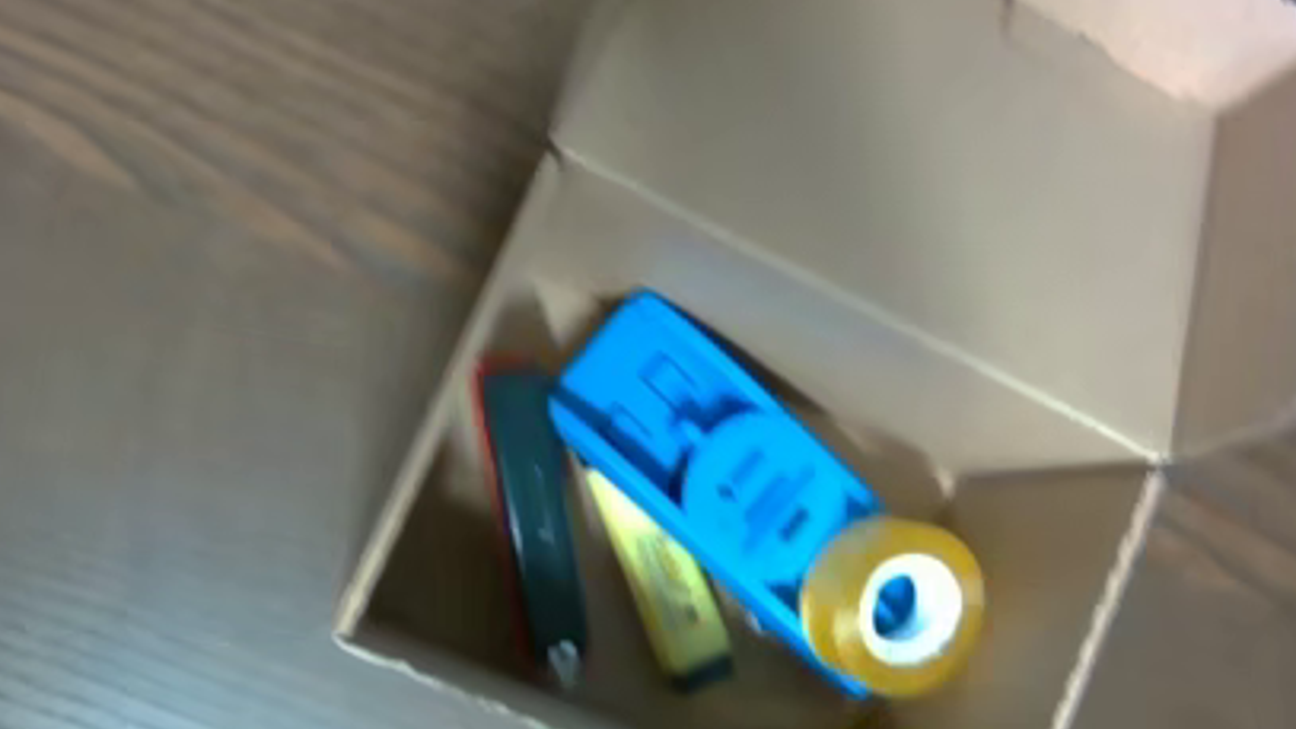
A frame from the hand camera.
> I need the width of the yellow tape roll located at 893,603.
56 millimetres
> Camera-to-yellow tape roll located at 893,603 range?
317 millimetres
